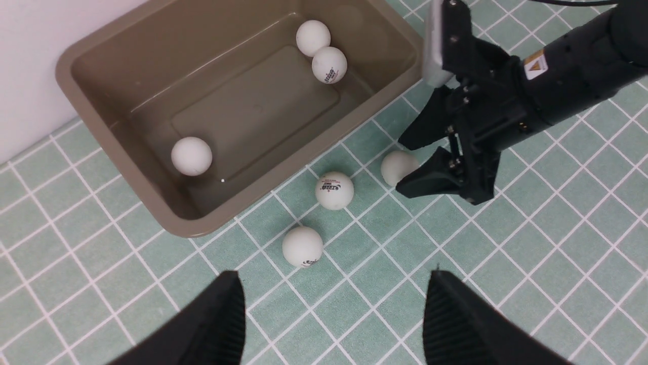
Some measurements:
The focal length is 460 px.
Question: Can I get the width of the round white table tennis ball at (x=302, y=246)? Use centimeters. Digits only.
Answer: 3.9

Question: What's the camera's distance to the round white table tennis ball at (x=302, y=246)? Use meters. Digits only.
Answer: 0.431

